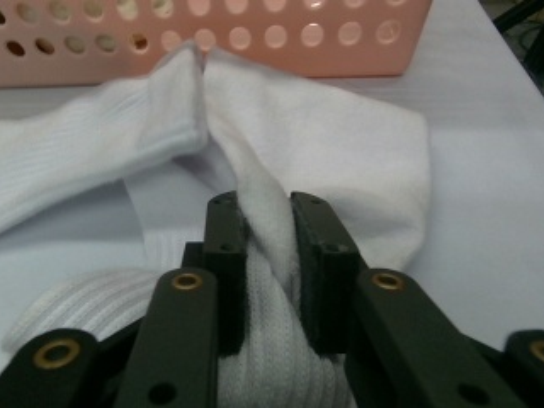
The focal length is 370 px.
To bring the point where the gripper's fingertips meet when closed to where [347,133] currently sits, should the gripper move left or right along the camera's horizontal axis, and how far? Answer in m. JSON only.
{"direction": "right", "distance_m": 0.028}

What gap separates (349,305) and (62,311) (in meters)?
0.065

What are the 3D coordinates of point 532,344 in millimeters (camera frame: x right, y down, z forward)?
(40, 21, 60)

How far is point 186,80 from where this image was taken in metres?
0.125

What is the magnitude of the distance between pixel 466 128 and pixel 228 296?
12.2 centimetres

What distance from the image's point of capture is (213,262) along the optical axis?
74mm

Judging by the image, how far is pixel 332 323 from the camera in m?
0.078

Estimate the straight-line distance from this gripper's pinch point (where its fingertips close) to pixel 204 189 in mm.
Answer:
23

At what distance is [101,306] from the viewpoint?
8.3cm

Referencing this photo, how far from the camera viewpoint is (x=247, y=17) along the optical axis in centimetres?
14.9

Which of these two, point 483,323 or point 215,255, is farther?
point 483,323

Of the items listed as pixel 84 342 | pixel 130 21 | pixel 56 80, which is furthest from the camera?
pixel 56 80

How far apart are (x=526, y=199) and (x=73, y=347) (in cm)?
13.7

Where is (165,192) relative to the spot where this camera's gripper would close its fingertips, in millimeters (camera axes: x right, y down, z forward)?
(-31, -12, 0)

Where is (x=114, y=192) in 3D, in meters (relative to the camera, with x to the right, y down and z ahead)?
(-0.056, -0.004, 0.127)

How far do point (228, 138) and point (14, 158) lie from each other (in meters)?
0.085

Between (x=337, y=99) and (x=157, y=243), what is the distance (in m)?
0.084

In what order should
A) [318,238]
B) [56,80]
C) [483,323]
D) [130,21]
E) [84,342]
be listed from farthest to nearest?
[56,80], [130,21], [483,323], [318,238], [84,342]

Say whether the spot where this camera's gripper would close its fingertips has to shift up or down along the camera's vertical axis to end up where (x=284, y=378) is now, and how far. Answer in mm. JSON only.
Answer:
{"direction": "down", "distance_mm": 28}

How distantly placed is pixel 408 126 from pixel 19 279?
0.455ft

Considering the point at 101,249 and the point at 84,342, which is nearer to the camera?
the point at 84,342

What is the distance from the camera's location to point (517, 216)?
12.4 cm

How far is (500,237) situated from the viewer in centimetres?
11.9

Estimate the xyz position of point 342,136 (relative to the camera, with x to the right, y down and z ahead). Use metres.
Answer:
(0.023, -0.022, 0.126)

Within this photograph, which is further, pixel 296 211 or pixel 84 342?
pixel 296 211

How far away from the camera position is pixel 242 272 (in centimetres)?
7.5

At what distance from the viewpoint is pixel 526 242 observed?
0.118m
